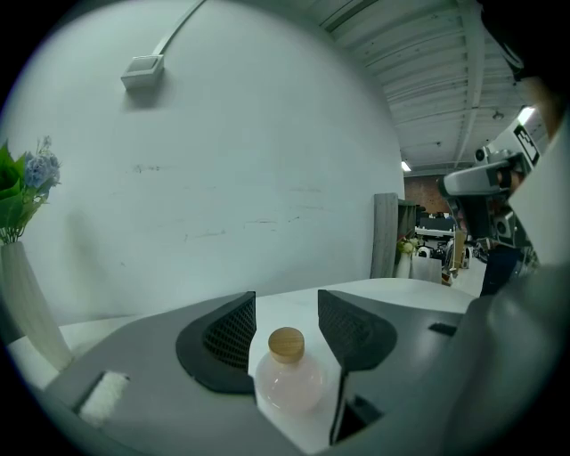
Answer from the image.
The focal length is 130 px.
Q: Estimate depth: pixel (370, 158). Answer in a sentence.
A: Its depth is about 666 mm.
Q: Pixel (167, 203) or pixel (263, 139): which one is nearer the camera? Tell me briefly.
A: Pixel (167, 203).
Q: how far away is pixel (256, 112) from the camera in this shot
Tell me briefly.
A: Around 296 mm.
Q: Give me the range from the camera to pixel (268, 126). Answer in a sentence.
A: It's about 319 mm away.
